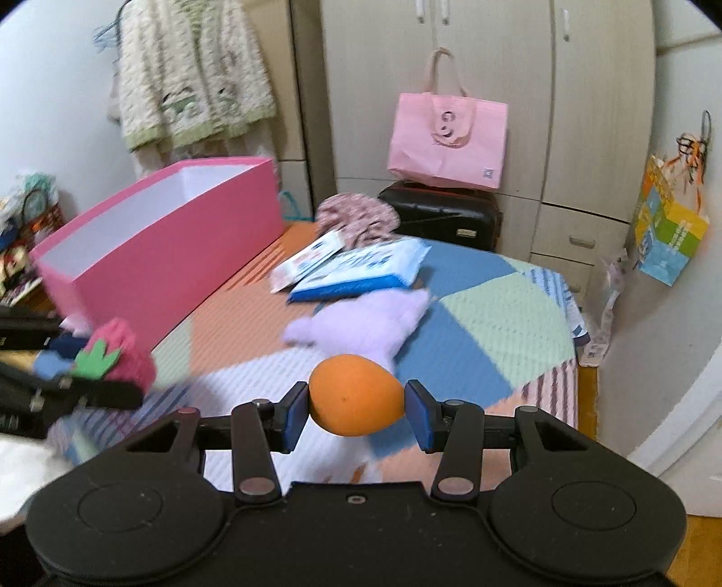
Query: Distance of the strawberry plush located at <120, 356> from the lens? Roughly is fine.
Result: Around 15 centimeters.
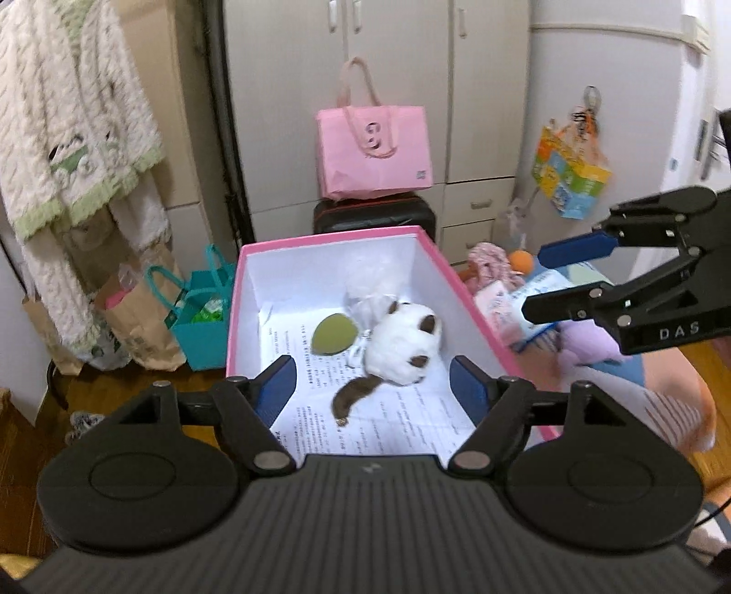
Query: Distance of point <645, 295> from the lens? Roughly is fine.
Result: Around 12 centimeters.
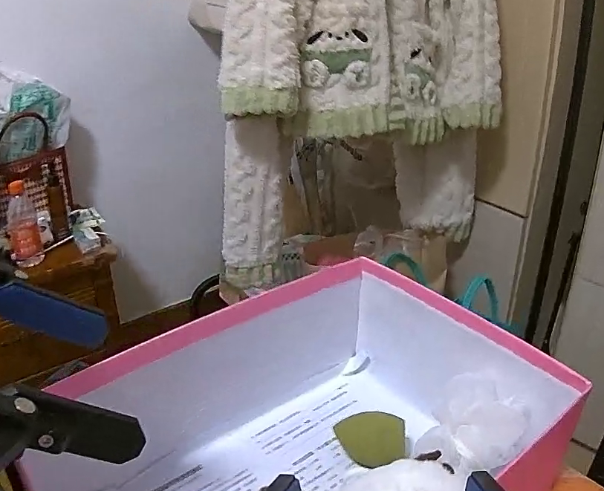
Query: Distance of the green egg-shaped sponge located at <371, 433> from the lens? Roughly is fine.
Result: Around 36 centimeters.
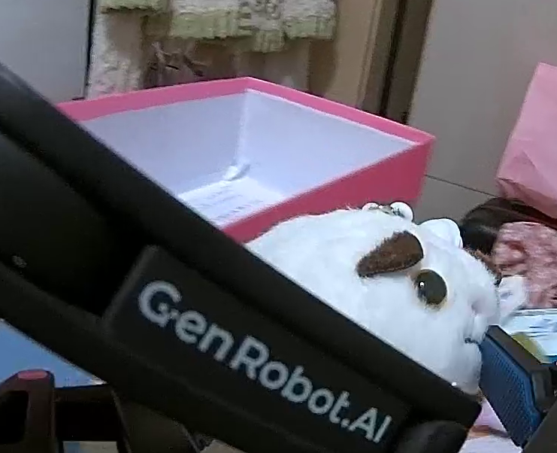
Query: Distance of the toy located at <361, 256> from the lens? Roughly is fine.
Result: Around 14 centimeters.
